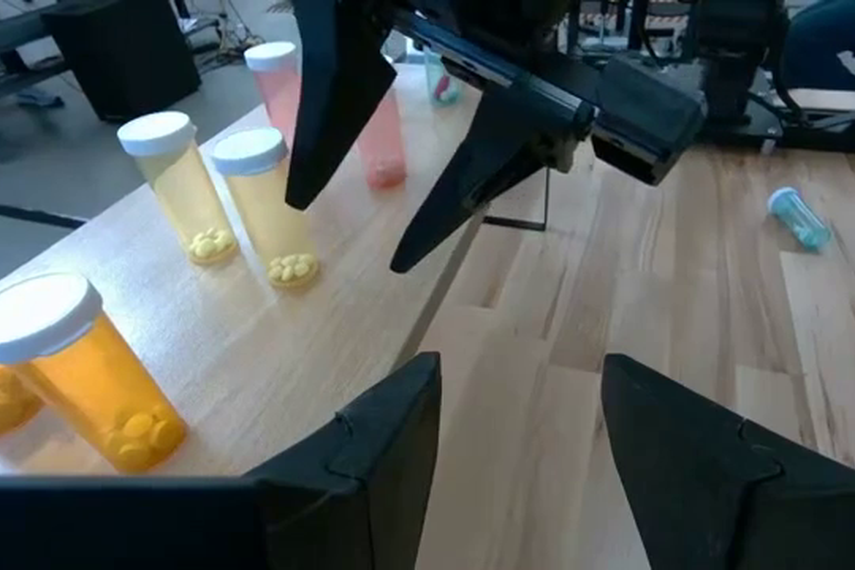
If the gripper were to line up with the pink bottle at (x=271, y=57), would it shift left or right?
Left.
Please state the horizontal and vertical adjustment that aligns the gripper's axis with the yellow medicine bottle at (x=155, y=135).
Left by 0.134 meters / up by 0.044 meters.
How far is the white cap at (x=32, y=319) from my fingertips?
0.117 meters.
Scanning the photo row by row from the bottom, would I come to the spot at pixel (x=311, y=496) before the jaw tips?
Yes.
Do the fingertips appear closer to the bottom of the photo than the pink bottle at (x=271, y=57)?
Yes.
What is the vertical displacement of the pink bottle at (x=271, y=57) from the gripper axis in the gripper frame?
Up by 0.078 meters.
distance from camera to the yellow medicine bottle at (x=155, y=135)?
0.192 meters.
